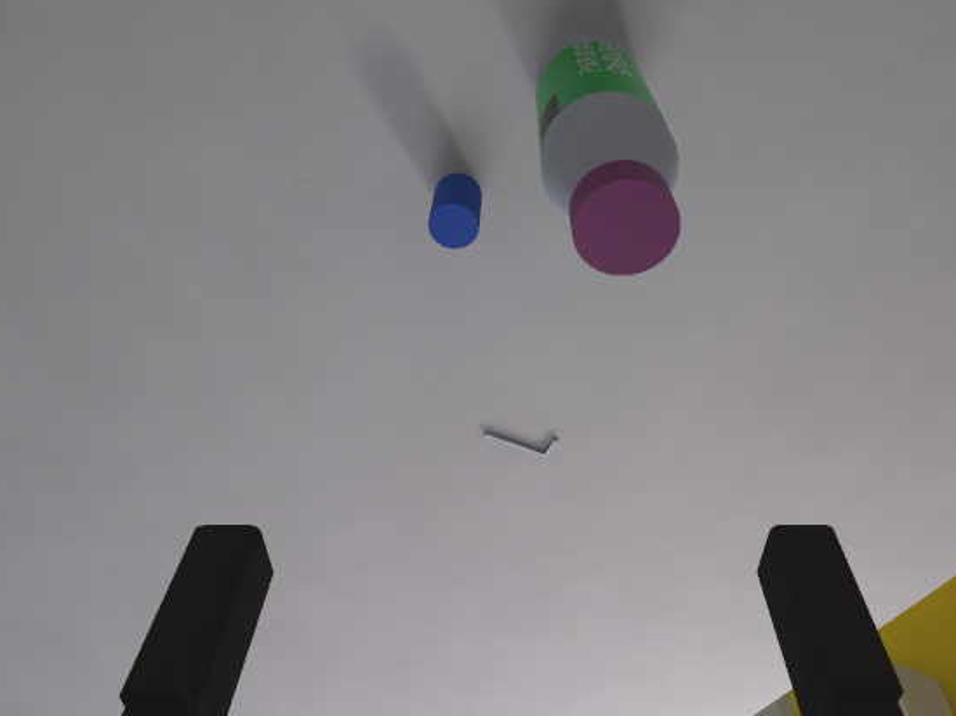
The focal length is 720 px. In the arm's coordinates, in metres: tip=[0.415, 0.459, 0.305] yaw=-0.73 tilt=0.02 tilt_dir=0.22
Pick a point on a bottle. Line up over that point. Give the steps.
Bottle: pixel (607, 155)
Spot straight below the gripper: (515, 91)
Error right in the image ≈ 0.026 m
Error up in the image ≈ 0.017 m, after correcting for the viewing angle (in raw pixels, the point is below the landing spot)
Image right, in the arm's axes = (cos(yaw), sin(yaw)) = (cos(-0.73), sin(-0.73)) = (0.745, -0.667)
Image up, in the arm's axes = (-sin(yaw), cos(yaw)) = (0.667, 0.745)
Move = error right × image right + error up × image up = 0.026 × (0.745, -0.667) + 0.017 × (0.667, 0.745) = (0.031, -0.005) m
New position = tip + move = (0.415, 0.459) + (0.031, -0.005) = (0.446, 0.454) m
Distance to move = √(0.031² + (-0.005)²) = 0.031 m
Already lined up (within 0.02 m)? 0.031 ≥ 0.02, so no
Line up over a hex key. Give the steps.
Hex key: pixel (522, 445)
Spot straight below the gripper: (515, 91)
Error right in the image ≈ 0.003 m
Error up in the image ≈ -0.206 m
Image right, in the arm's axes = (cos(yaw), sin(yaw)) = (cos(-0.73), sin(-0.73)) = (0.745, -0.667)
Image up, in the arm's axes = (-sin(yaw), cos(yaw)) = (0.667, 0.745)
Move = error right × image right + error up × image up = 0.003 × (0.745, -0.667) + (-0.206) × (0.667, 0.745) = (-0.135, -0.155) m
New position = tip + move = (0.415, 0.459) + (-0.135, -0.155) = (0.280, 0.304) m
Distance to move = √((-0.135)² + (-0.155)²) = 0.206 m
Already lined up (within 0.02 m)? 0.206 ≥ 0.02, so no
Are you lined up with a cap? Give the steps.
Cap: pixel (456, 211)
Spot straight below the gripper: (515, 91)
Error right in the image ≈ -0.025 m
Error up in the image ≈ -0.041 m
Image right, in the arm's axes = (cos(yaw), sin(yaw)) = (cos(-0.73), sin(-0.73)) = (0.745, -0.667)
Image up, in the arm's axes = (-sin(yaw), cos(yaw)) = (0.667, 0.745)
Move = error right × image right + error up × image up = -0.025 × (0.745, -0.667) + (-0.041) × (0.667, 0.745) = (-0.046, -0.014) m
New position = tip + move = (0.415, 0.459) + (-0.046, -0.014) = (0.369, 0.445) m
Distance to move = √((-0.046)² + (-0.014)²) = 0.048 m
Lined up (within 0.02 m)? 0.048 ≥ 0.02, so no
